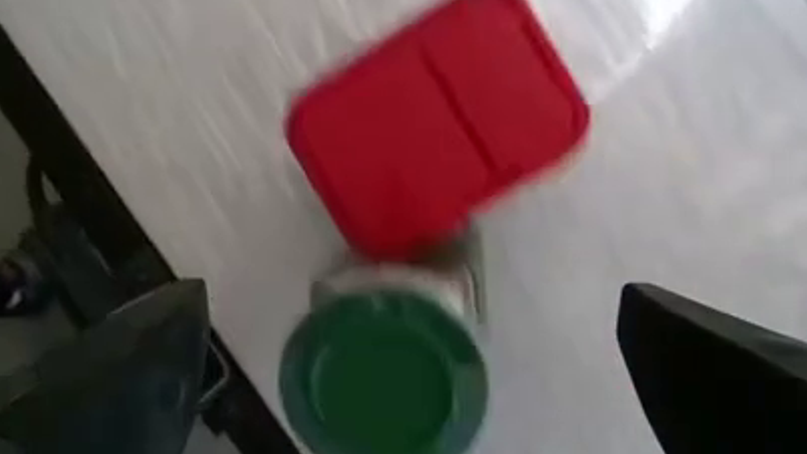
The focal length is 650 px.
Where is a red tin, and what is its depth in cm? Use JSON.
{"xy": [438, 117], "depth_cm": 16.0}
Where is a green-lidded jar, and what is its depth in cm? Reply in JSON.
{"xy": [380, 384], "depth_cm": 14.6}
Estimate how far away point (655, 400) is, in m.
0.095
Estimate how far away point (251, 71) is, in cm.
25.4
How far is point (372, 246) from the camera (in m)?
0.168
